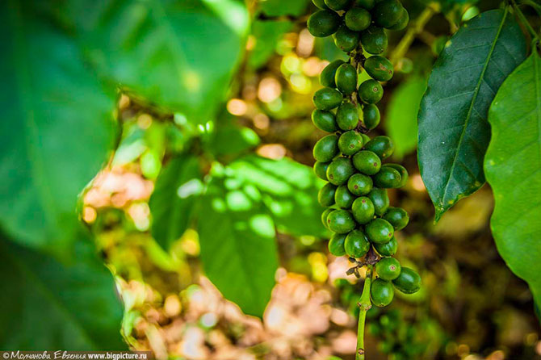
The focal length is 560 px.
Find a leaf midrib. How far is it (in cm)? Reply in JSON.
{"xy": [471, 109], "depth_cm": 25.2}
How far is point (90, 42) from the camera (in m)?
0.182
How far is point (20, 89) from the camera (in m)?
0.181
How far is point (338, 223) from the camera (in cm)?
24.5
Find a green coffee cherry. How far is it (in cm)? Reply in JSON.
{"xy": [324, 23], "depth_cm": 25.6}
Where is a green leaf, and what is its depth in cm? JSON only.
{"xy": [464, 105], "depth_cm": 25.2}
